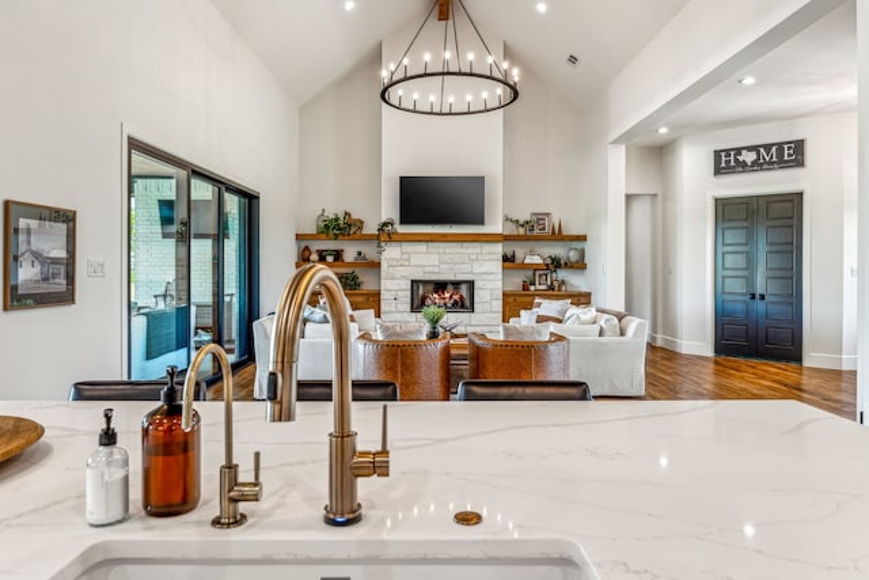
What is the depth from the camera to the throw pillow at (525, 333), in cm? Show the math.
Opposite edges: (499, 331), (550, 332)
True size across the line of sight ≈ 38.1 cm
Size in pixels = √((550 − 499)² + (332 − 331)²) = 51 px
Focal length ≈ 560 px
Depth = focal length × true size ÷ size in pixels = 560 × 38.1 ÷ 51 = 418.4 cm
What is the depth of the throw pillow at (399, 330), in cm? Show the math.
Opposite edges: (377, 330), (427, 331)
True size across the line of sight ≈ 37.7 cm
Size in pixels = √((427 − 377)² + (331 − 330)²) = 50 px
Depth = focal length × true size ÷ size in pixels = 560 × 37.7 ÷ 50 = 422.2 cm
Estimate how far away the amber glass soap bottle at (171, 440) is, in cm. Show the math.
Opposite edges: (171, 365), (170, 516)
True size across the line of sight ≈ 22.6 cm
Size in pixels = √((171 − 170)² + (516 − 365)²) = 151 px
Depth = focal length × true size ÷ size in pixels = 560 × 22.6 ÷ 151 = 83.8 cm
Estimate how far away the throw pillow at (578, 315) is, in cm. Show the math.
Opposite edges: (564, 316), (596, 315)
True size across the line of sight ≈ 31.8 cm
Size in pixels = √((596 − 564)² + (316 − 315)²) = 32 px
Depth = focal length × true size ÷ size in pixels = 560 × 31.8 ÷ 32 = 556.5 cm
